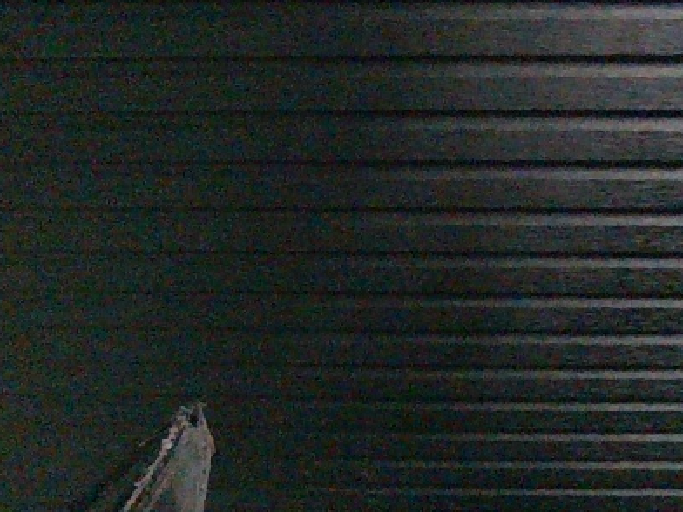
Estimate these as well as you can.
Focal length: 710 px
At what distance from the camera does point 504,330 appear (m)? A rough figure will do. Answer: 0.33 metres
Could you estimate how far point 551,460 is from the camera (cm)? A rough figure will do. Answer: 37 centimetres
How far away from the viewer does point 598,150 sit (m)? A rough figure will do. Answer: 0.28 metres
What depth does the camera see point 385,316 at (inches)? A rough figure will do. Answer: 13 inches
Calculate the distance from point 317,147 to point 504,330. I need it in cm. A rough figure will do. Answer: 12 centimetres
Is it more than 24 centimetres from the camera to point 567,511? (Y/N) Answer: Y
